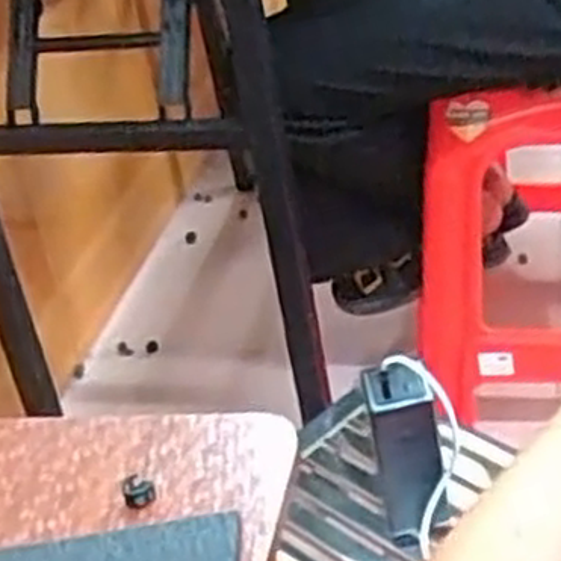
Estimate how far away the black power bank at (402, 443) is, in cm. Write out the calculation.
Opposite edges: (387, 363), (419, 546)
Real size ≈ 13.8 cm
Apparent size = √((419 − 387)² + (546 − 363)²) = 186 px
Focal length ≈ 1090 px
Depth = focal length × real size / apparent size = 1090 × 13.8 / 186 = 80.9 cm
